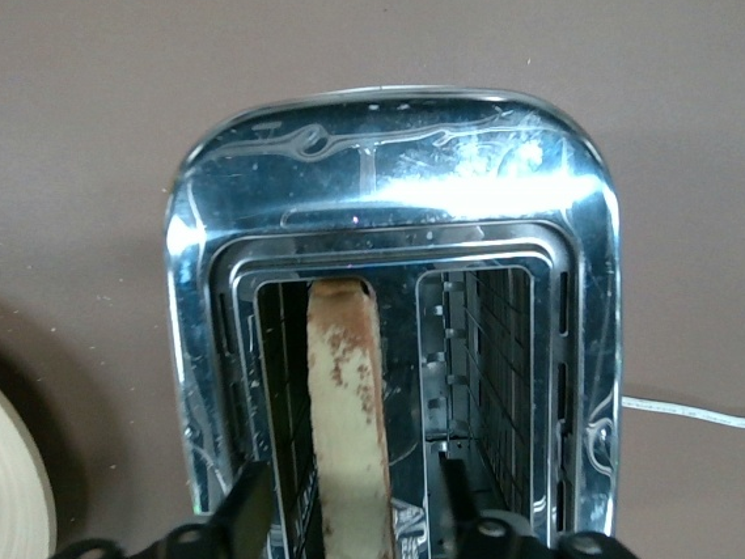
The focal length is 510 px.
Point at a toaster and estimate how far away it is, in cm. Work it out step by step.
Location: (468, 202)
Opposite edges: (173, 349), (619, 349)
Size in pixels = 619 − 173 = 446 px
Real size ≈ 14.5 cm
Depth = focal length × real size ÷ size in pixels = 510 × 14.5 ÷ 446 = 16.6 cm
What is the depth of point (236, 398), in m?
0.167
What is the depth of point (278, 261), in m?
0.156
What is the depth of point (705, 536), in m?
0.380
